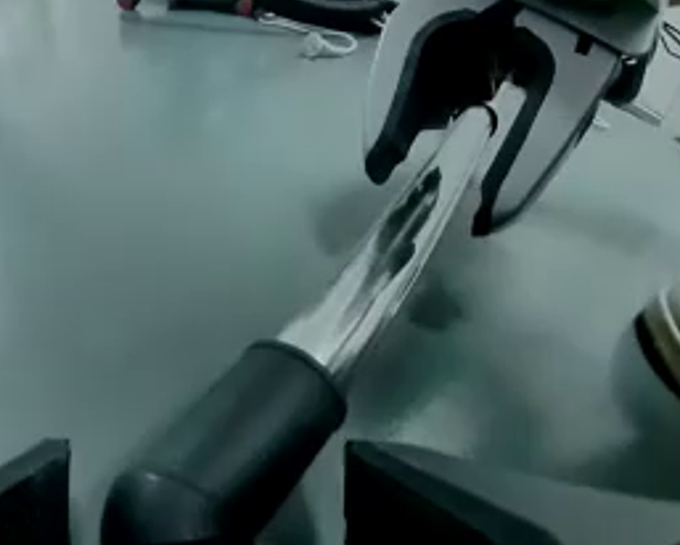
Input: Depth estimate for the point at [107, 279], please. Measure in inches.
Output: 7.2in
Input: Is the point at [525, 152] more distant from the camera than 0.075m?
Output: Yes
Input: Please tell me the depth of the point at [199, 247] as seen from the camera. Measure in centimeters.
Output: 21.7cm
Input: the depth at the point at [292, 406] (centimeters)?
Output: 11.1cm
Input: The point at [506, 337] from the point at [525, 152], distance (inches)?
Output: 4.0in
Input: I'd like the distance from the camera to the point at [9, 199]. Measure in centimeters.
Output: 20.4cm
